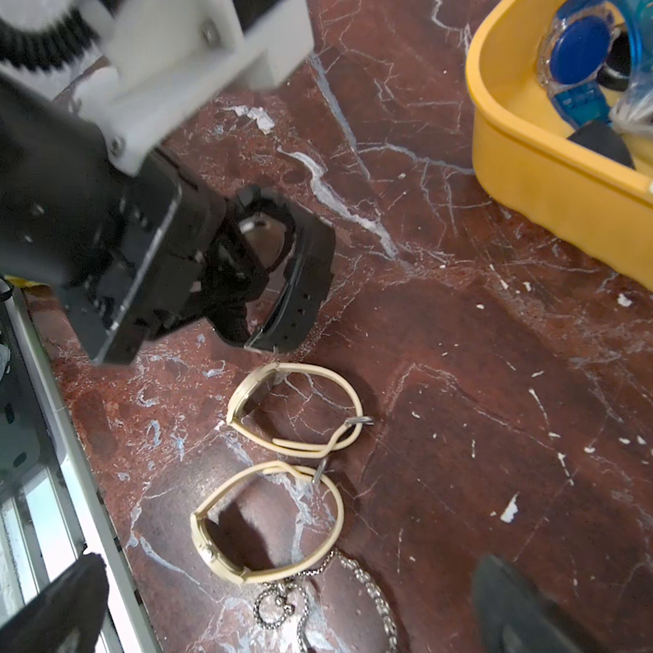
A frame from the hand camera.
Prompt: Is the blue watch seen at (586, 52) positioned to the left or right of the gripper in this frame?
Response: right

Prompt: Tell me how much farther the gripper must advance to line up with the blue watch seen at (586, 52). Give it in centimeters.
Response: about 20.1 centimetres

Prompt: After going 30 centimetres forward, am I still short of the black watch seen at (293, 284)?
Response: no

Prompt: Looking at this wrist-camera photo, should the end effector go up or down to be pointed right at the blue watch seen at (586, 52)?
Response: up

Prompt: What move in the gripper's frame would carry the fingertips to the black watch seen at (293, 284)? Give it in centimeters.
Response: right by 0.1 centimetres, up by 3.2 centimetres and forward by 11.2 centimetres

